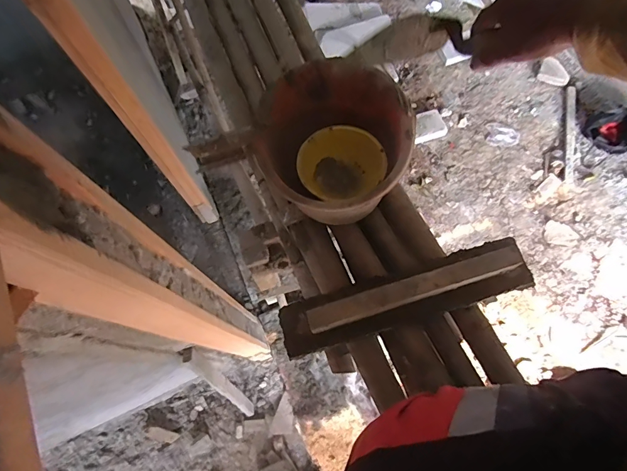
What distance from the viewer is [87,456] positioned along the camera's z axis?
220.2cm

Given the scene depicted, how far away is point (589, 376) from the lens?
1.374 feet

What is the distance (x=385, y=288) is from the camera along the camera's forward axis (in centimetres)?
65.3

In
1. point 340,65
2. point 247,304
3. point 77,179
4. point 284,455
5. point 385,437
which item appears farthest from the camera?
point 247,304

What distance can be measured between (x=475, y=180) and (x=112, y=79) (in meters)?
2.270

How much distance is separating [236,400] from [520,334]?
175.2cm

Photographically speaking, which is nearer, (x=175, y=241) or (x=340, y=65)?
(x=340, y=65)

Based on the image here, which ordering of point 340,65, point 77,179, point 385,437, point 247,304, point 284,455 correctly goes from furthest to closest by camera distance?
point 247,304
point 284,455
point 77,179
point 340,65
point 385,437

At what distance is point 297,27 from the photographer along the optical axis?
3.305ft

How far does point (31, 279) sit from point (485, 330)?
726 mm

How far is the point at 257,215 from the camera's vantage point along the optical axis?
3.531ft

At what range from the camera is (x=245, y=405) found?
2.165m

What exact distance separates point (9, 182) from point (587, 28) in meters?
0.652

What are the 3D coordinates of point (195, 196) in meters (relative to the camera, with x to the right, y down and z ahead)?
(-0.691, -0.227, 2.325)

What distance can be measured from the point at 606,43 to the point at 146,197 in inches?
108.47

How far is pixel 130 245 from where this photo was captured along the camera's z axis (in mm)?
846

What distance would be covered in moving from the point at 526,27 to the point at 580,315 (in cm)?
260.6

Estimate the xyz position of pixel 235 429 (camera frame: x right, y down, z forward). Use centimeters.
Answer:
(-45.0, 114.0, 228.5)

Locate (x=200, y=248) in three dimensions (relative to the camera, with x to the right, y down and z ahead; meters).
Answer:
(-0.748, 0.086, 2.637)

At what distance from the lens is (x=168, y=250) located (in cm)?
106.6

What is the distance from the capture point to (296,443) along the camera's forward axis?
7.250ft

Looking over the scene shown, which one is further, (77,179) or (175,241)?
(175,241)

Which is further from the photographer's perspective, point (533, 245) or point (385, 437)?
point (533, 245)
